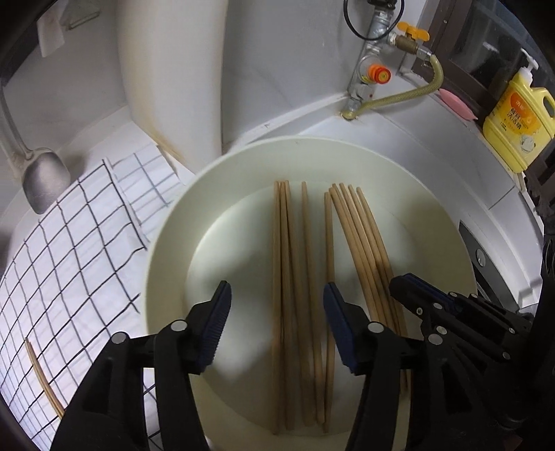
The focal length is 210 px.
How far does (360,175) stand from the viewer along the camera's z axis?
0.22 meters

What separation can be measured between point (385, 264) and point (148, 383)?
0.26 metres

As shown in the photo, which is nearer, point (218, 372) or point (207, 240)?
point (218, 372)

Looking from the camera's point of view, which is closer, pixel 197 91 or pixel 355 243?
pixel 197 91

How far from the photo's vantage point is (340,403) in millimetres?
132

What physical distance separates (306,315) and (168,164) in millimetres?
242

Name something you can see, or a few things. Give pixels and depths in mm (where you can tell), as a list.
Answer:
- wide cream bowl [167,243]: 134 mm
- checked cloth [69,243]
- yellow detergent bottle [520,118]
- metal ladle [45,180]
- single chopstick [42,375]
- gas valve [378,75]: 232 mm

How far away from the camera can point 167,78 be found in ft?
0.50

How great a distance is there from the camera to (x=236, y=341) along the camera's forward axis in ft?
0.49

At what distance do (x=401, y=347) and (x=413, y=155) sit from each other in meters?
0.41

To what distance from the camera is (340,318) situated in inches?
3.39

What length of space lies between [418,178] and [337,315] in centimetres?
36.3

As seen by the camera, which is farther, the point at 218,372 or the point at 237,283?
the point at 237,283

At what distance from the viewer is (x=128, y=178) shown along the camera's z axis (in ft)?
0.73

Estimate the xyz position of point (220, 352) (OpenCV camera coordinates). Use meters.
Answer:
(-0.045, 0.095, 0.145)

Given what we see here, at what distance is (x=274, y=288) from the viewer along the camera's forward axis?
173 millimetres

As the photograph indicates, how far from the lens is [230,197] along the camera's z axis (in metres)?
0.19

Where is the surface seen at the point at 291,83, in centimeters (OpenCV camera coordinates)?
(1.9, -19.4, 23.1)
